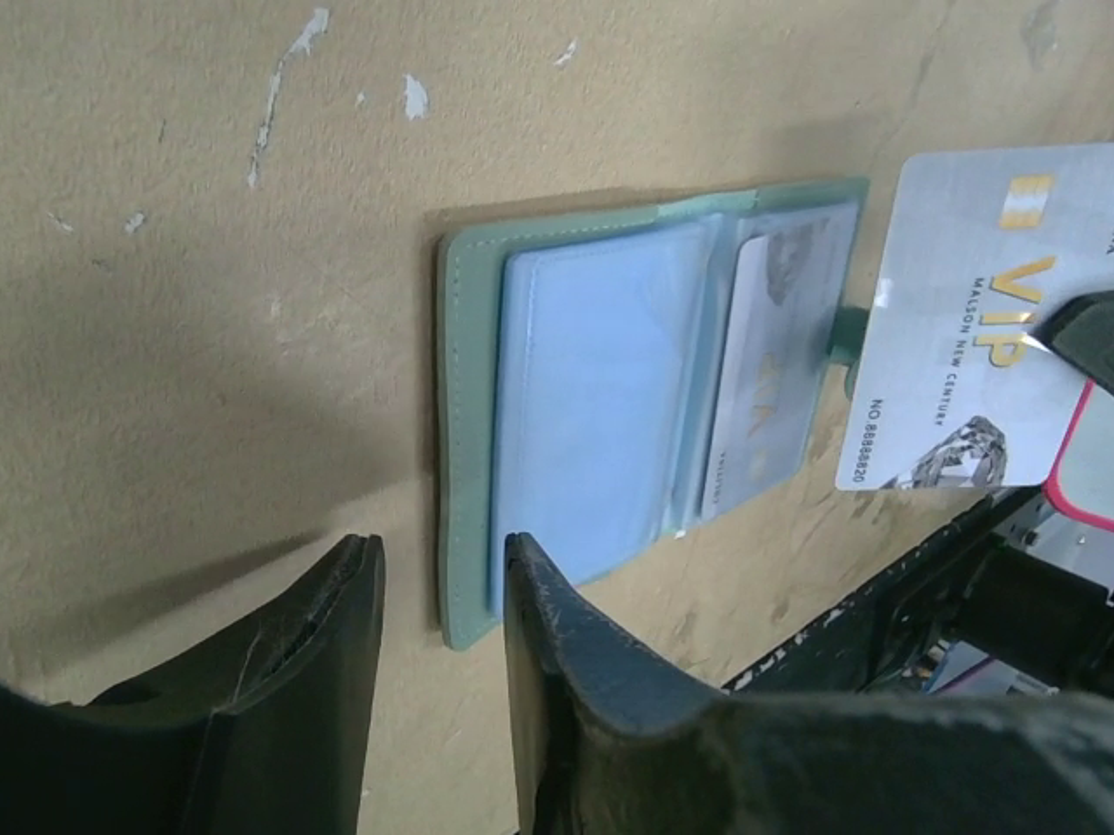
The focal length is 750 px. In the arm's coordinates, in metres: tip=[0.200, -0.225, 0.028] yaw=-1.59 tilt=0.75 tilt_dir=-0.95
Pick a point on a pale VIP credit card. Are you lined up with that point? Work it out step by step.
Pale VIP credit card: pixel (1020, 221)
Going straight down, the gripper lands at: (386, 507)
Error right in the picture ≈ 0.118 m
Error up in the picture ≈ 0.060 m
Picture right, in the arm's axes = (cos(yaw), sin(yaw)) = (cos(-1.59), sin(-1.59)) = (-0.019, -1.000)
Picture up, in the arm's axes = (-sin(yaw), cos(yaw)) = (1.000, -0.019)
Move = error right × picture right + error up × picture up = 0.118 × (-0.019, -1.000) + 0.060 × (1.000, -0.019) = (0.058, -0.119) m
Target = tip + move = (0.200, -0.225) + (0.058, -0.119) = (0.258, -0.344) m
Distance to move = √(0.058² + (-0.119)²) = 0.132 m
Lined up (within 0.02 m)? 0.132 ≥ 0.02, so no
